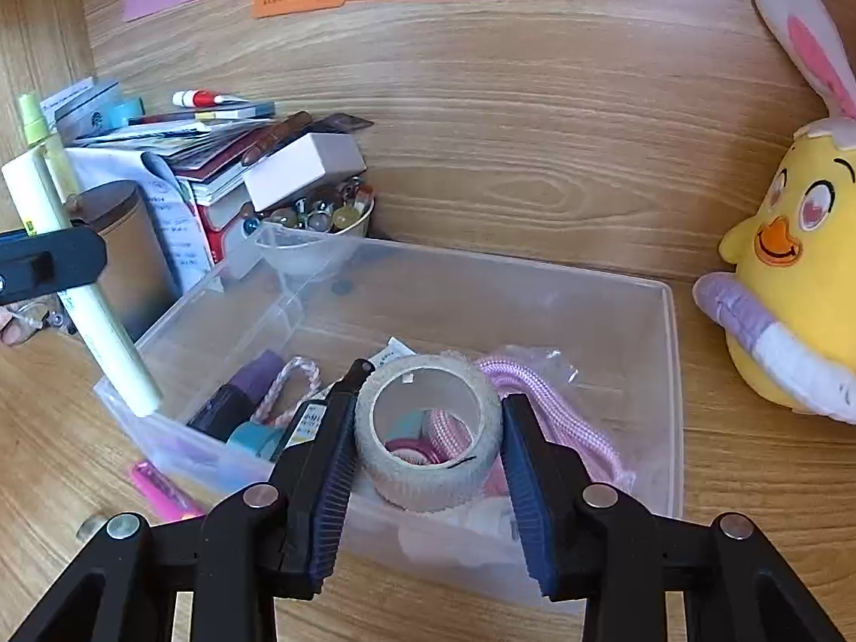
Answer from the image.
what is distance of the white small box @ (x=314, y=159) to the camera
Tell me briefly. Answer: The white small box @ (x=314, y=159) sits about 31.8 centimetres away.
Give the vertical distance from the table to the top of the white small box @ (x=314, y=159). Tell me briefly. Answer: It reaches 11.6 centimetres.
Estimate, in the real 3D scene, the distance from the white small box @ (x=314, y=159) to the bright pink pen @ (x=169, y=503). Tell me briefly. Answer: Just about 24.6 centimetres.
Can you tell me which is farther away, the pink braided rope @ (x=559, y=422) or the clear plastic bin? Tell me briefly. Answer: The clear plastic bin.
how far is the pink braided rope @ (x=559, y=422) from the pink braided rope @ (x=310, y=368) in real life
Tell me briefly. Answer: Estimated: 15.5 centimetres.
